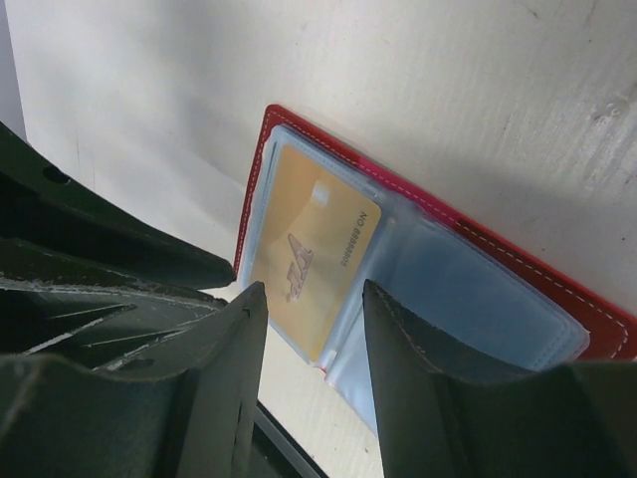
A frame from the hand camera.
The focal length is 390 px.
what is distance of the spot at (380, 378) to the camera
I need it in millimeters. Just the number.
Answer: 112
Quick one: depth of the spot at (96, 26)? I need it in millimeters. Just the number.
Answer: 280
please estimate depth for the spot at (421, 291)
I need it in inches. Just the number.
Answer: 5.2
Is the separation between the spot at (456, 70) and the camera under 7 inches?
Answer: yes
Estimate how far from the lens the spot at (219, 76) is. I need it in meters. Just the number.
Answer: 0.193
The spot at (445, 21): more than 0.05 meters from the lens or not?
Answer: yes
